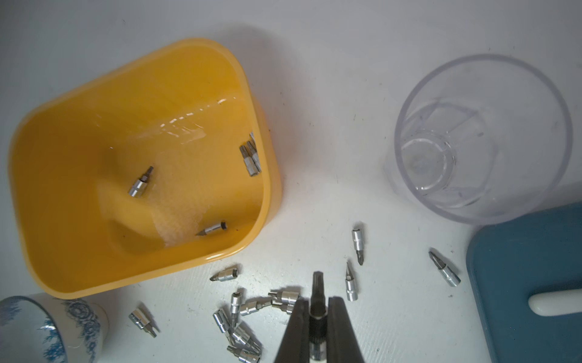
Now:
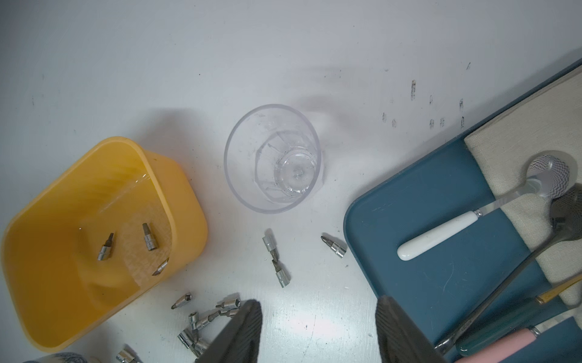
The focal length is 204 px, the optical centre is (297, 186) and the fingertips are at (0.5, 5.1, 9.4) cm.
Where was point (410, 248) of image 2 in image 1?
[551, 303]
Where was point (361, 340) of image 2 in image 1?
out of view
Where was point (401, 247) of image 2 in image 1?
[536, 297]
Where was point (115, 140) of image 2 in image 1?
[205, 44]
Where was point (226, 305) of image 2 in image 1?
[284, 298]
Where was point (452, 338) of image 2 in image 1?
out of view
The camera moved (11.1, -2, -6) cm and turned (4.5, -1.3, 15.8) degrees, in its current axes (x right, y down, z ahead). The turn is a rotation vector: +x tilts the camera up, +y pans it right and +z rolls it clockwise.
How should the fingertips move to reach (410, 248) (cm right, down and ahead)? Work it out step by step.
Match in image 1: (551, 303)
Lens distortion: small
Corrected for the turn = (551, 303) rotated by (-4.5, 1.3, -15.8) degrees = (599, 248)
Parallax in x = 599 - 410 = 189 px
Pixels from centre = 599 - 297 = 302 px
Depth = (focal length * move right - pixels from centre * move ahead) / parallax = (204 * 11.1 - 302 * (-6)) / 189 = (2264.4 - (-1812)) / 189 = 4076.4 / 189 = 21.6 cm
Right of the camera: about 11.9 cm
Down from the camera: about 6.1 cm
Offset = (right, down, depth) - fingertips = (11.9, 6.1, 21.6) - (0.5, 5.1, 9.4) = (11.4, 1.0, 12.2) cm
Between the fingers? no
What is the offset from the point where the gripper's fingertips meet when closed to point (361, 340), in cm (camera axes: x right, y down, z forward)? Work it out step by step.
Match in image 1: out of view, so can't triangulate
Depth: about 23.0 cm
Right of the camera: about 7.1 cm
Down from the camera: about 16.3 cm
Offset = (right, down, depth) - fingertips = (7.1, 16.3, 23.0) - (0.5, 5.1, 9.4) = (6.6, 11.2, 13.6) cm
Between the fingers? no
